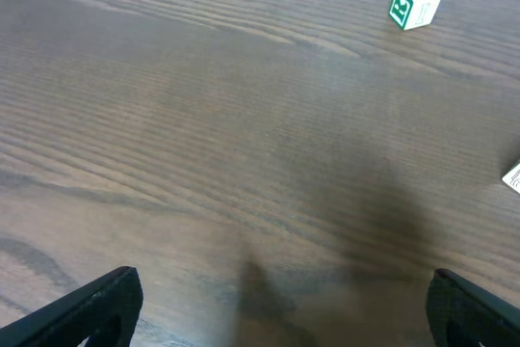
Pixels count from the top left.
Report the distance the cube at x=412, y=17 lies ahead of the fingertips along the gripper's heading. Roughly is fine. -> 10 in.
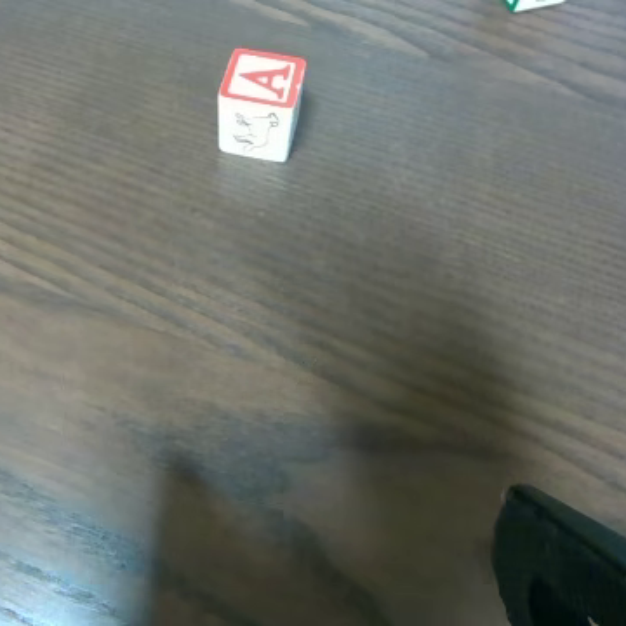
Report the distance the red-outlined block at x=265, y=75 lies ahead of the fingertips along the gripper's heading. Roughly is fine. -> 7 in.
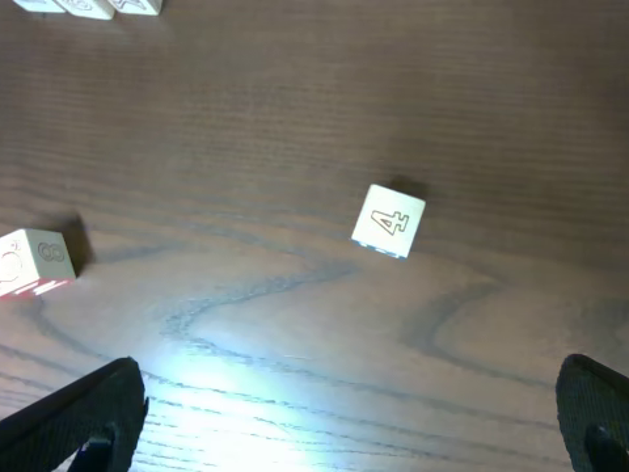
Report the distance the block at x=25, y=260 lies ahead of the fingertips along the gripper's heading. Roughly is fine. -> 5 in.
